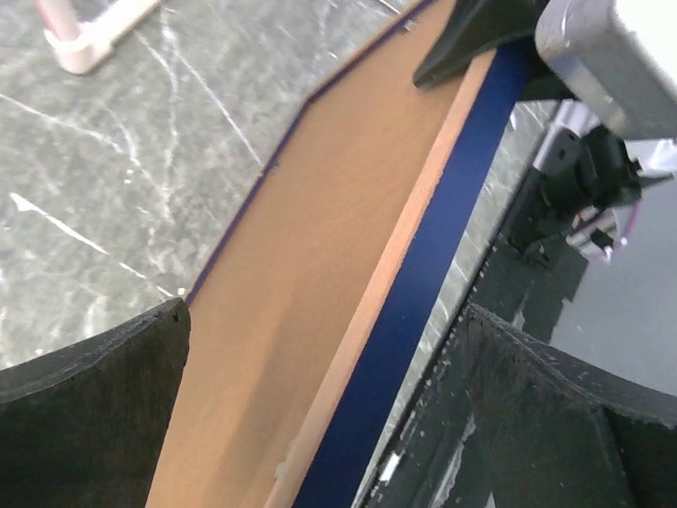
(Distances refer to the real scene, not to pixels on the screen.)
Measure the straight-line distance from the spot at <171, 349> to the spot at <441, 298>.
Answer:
Straight line: 41.6 cm.
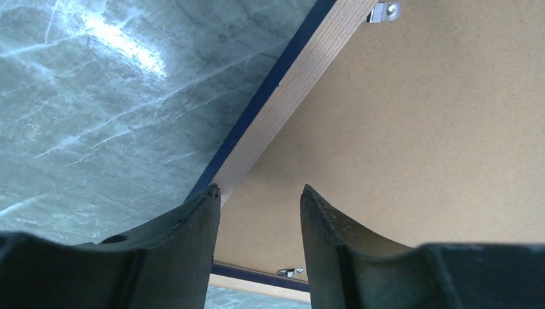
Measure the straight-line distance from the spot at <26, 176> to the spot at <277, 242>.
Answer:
Straight line: 15.8 cm.
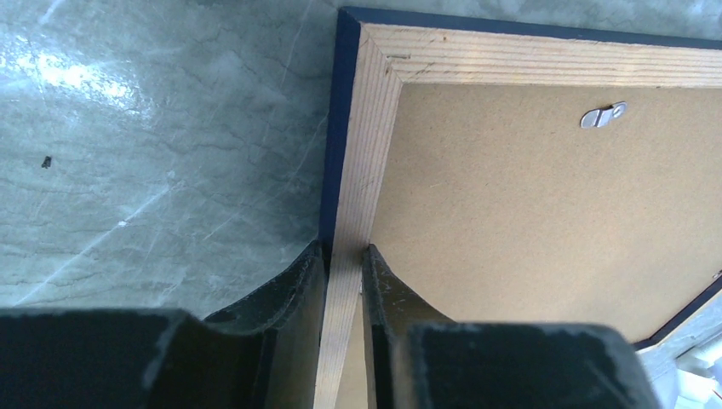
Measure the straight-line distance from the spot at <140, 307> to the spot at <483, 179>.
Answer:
Straight line: 14.8 cm.
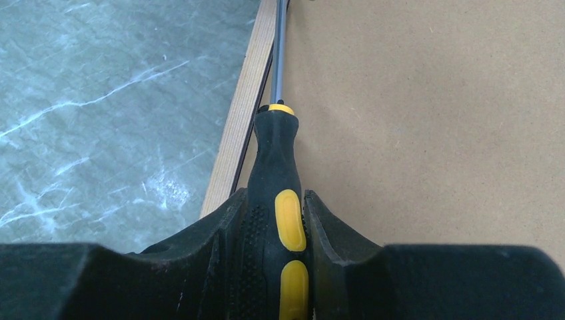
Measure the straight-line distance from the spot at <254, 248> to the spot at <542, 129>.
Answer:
Straight line: 19.3 cm.
